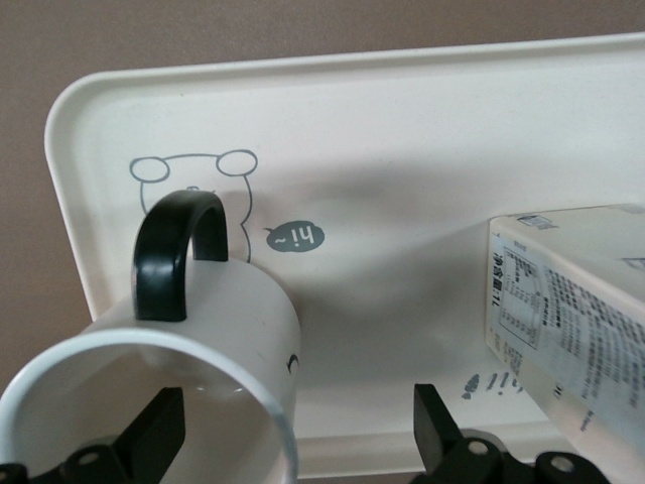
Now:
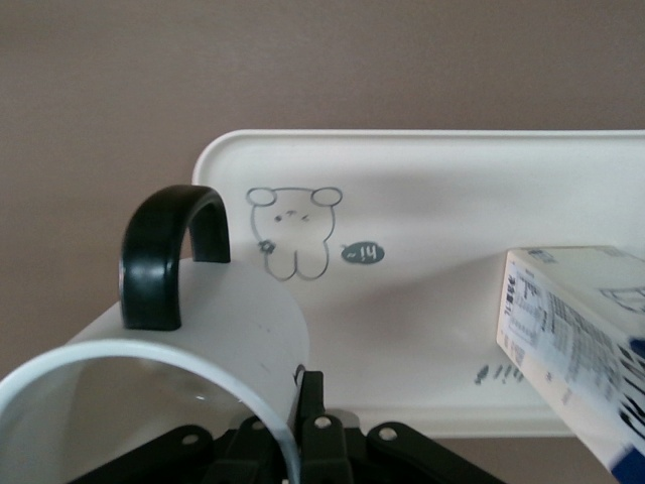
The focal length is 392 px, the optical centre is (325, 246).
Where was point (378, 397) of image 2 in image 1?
[339, 425]
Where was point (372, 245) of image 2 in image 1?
[306, 226]
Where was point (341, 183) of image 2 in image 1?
[253, 142]
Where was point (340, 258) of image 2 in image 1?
[265, 246]
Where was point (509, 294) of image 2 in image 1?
[496, 279]
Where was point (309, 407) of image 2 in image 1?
on the gripper
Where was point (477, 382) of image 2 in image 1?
[465, 397]
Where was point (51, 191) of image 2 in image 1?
out of view
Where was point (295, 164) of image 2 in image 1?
[189, 121]
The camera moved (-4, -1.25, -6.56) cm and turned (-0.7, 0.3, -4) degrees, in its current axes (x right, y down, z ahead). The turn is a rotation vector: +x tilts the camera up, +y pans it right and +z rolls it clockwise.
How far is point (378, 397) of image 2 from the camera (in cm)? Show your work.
Same point in image 1: (339, 425)
Lens distortion: small
Without the rotation = (339, 425) rotated by (0.7, -0.3, 4) degrees = (325, 420)
Parallax in x = 325 - 378 = -53 px
Pixels from centre = 325 - 325 = 0 px
Depth = (focal length · move right - pixels from centre · move ahead) / parallax = (392 · (-4) - 0 · (-6.56)) / (-53) = (-1568 - 0) / (-53) = -1568 / (-53) = 29.6 cm
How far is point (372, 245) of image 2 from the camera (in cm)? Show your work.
Same point in image 1: (306, 226)
Lens distortion: small
Without the rotation = (306, 226) rotated by (0.7, -0.3, 4) degrees = (306, 220)
Parallax in x = 306 - 372 = -66 px
Pixels from centre = 306 - 325 = -19 px
Depth = (focal length · move right - pixels from centre · move ahead) / parallax = (392 · (-4) - (-19) · (-6.56)) / (-66) = (-1568 - 124.64) / (-66) = -1692.64 / (-66) = 25.6 cm
